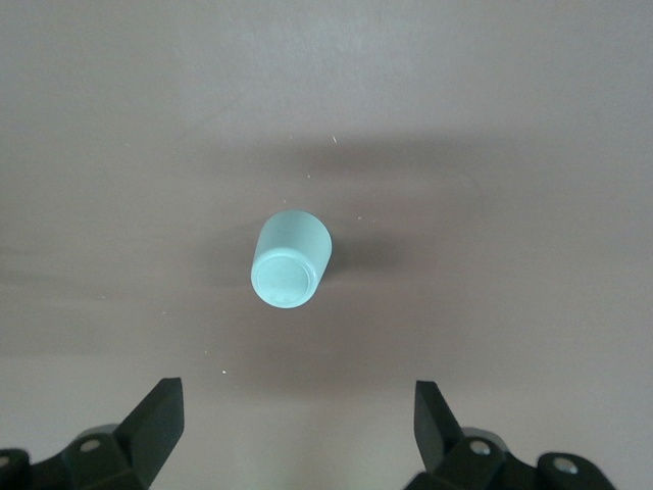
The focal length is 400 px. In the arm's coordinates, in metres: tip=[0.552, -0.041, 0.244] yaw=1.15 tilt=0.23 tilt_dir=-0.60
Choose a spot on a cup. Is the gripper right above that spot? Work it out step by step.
Cup: at (291, 258)
Where the gripper would land: (326, 223)
Offset right in the picture ≈ -0.025 m
Offset up in the picture ≈ -0.006 m
Picture right, in the arm's axes = (cos(yaw), sin(yaw)) = (cos(1.15), sin(1.15)) = (0.408, 0.913)
Picture up, in the arm's axes = (-sin(yaw), cos(yaw)) = (-0.913, 0.408)
Move = offset right × picture right + offset up × picture up = -0.025 × (0.408, 0.913) + (-0.006) × (-0.913, 0.408) = (-0.005, -0.025) m
Goal = tip + move = (0.552, -0.041) + (-0.005, -0.025) = (0.547, -0.066) m
Distance to move = √((-0.005)² + (-0.025)²) = 0.025 m
Lined up (within 0.02 m)? 0.025 ≥ 0.02, so no
